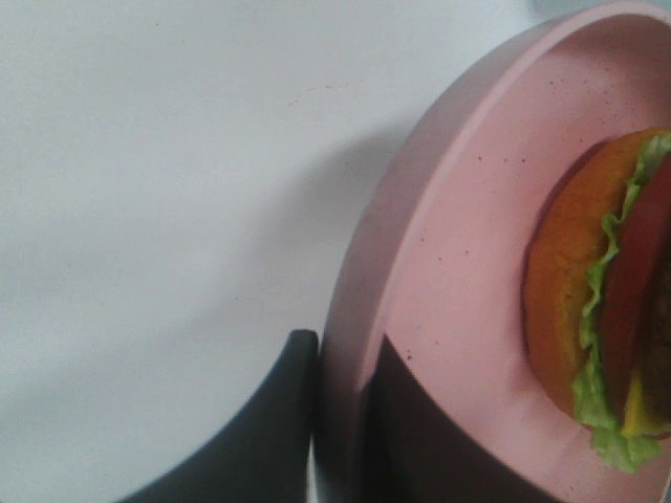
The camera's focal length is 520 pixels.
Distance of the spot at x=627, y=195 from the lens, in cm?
about 14.8 centimetres

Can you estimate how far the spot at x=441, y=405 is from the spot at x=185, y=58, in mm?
about 151 millimetres

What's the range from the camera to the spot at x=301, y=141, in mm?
about 231 millimetres

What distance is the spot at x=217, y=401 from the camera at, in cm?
about 22.2 centimetres

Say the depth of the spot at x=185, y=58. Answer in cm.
about 19.7 centimetres

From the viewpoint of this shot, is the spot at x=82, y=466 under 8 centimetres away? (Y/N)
N

